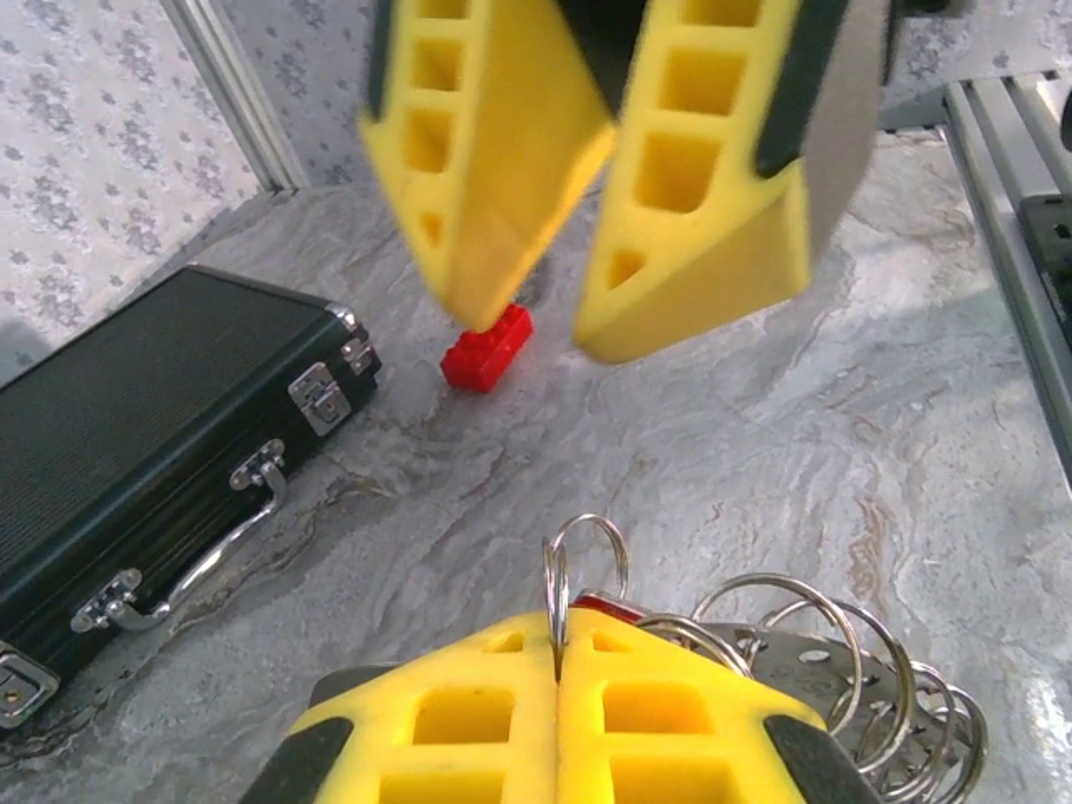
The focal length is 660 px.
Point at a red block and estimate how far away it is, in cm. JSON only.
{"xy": [474, 364], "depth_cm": 40.5}
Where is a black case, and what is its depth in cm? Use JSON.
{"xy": [158, 436], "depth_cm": 34.1}
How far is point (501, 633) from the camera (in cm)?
8.2
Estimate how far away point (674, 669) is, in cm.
7.3
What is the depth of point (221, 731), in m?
0.29
